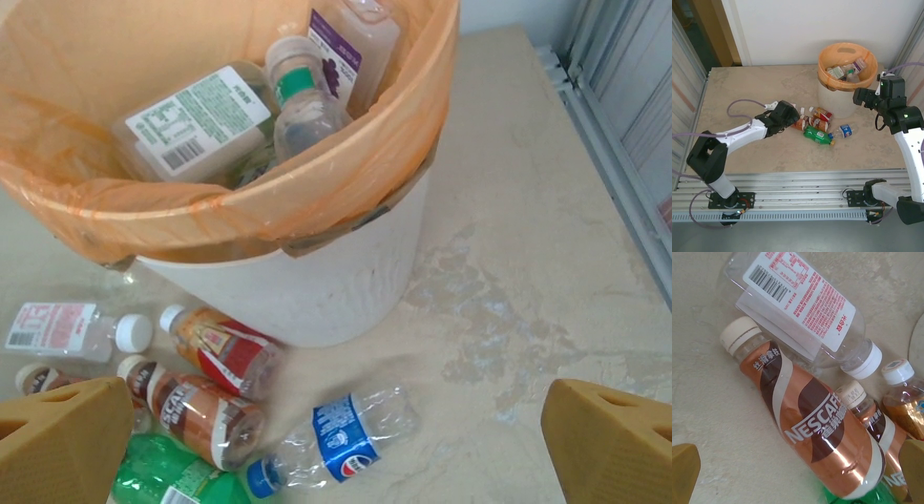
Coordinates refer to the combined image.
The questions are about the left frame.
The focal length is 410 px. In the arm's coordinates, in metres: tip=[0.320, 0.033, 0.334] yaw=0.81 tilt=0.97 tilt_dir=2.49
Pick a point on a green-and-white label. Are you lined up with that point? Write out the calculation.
Green-and-white label: pixel (199, 121)
Where the gripper would land if it went straight down: (394, 454)
Offset right in the picture: about -0.119 m
Offset up in the picture: about 0.211 m
Picture right, in the arm's axes = (cos(yaw), sin(yaw)) = (cos(0.81), sin(0.81)) = (0.689, 0.724)
Picture up, in the arm's axes = (-sin(yaw), cos(yaw)) = (-0.724, 0.689)
Move = offset right * picture right + offset up * picture up = -0.119 * (0.689, 0.724) + 0.211 * (-0.724, 0.689) = (-0.235, 0.059) m
Target = tip + move = (0.320, 0.033) + (-0.235, 0.059) = (0.085, 0.092) m
Length of the move = sqrt((-0.235)^2 + 0.059^2) = 0.242 m
Lined up (within 0.02 m)? 0.242 >= 0.02, so no
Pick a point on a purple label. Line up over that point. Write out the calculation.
Purple label: pixel (336, 43)
Where the gripper would land if it went straight down: (394, 454)
Offset right in the picture: about -0.015 m
Offset up in the picture: about 0.252 m
Picture right, in the arm's axes = (cos(yaw), sin(yaw)) = (cos(0.81), sin(0.81)) = (0.689, 0.724)
Picture up, in the arm's axes = (-sin(yaw), cos(yaw)) = (-0.724, 0.689)
Move = offset right * picture right + offset up * picture up = -0.015 * (0.689, 0.724) + 0.252 * (-0.724, 0.689) = (-0.193, 0.163) m
Target = tip + move = (0.320, 0.033) + (-0.193, 0.163) = (0.127, 0.196) m
Length of the move = sqrt((-0.193)^2 + 0.163^2) = 0.253 m
Lined up already (within 0.02 m)? 0.253 >= 0.02, so no
